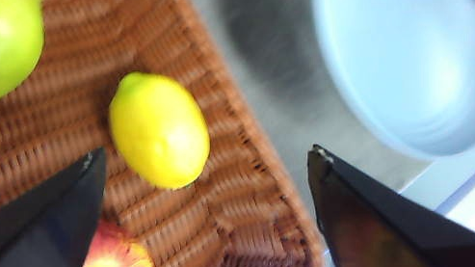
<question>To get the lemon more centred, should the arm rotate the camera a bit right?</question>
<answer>No</answer>
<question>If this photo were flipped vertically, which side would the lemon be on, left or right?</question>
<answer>Left</answer>
